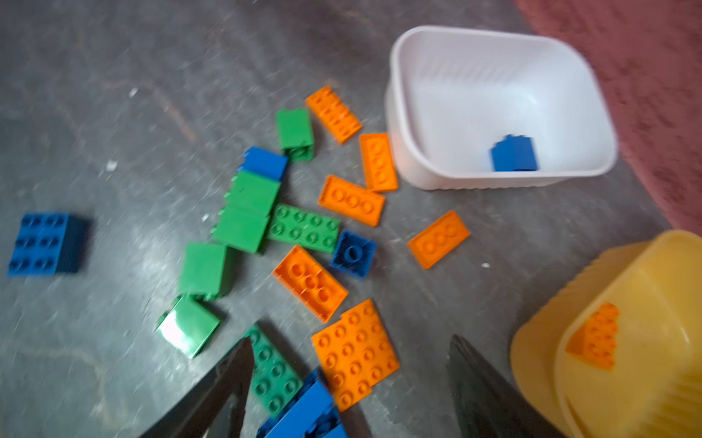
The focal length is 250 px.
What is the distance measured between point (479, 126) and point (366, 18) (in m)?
0.209

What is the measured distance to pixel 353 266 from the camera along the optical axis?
0.231m

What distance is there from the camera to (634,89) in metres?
0.338

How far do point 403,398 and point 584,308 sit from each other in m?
0.176

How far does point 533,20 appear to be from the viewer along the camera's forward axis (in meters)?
0.411

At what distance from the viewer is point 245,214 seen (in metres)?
0.223

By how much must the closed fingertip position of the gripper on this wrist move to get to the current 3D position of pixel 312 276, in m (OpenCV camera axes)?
(-0.031, 0.004, 0.132)

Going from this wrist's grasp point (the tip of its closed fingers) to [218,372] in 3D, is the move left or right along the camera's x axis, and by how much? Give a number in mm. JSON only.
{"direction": "left", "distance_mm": 38}

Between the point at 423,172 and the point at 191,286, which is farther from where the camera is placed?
the point at 423,172

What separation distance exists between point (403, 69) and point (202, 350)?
0.344 m

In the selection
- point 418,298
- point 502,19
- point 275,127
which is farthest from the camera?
point 502,19

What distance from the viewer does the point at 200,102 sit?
277 millimetres

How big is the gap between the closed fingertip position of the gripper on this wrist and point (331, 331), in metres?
0.145

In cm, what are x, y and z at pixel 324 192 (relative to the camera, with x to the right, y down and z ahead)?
(-2.3, -2.0, 26.3)

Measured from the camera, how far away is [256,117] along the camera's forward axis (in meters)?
0.282

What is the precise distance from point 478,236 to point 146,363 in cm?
34.6

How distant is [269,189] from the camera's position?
232 mm

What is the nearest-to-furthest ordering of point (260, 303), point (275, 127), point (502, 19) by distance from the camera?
point (260, 303), point (275, 127), point (502, 19)

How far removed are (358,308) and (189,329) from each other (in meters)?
0.148

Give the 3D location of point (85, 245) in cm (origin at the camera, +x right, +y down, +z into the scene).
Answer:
(-23.8, 2.8, 22.4)

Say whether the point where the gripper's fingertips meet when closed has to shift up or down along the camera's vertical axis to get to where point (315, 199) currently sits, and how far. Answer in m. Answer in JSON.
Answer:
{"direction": "up", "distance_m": 0.064}

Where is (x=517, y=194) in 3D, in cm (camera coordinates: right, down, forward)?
(21.4, -2.1, 30.9)

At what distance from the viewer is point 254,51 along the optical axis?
30.4cm

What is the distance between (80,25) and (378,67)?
34.7 cm

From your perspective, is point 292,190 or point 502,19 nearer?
point 292,190

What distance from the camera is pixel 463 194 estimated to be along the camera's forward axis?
298 millimetres

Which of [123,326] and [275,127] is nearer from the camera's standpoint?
[123,326]
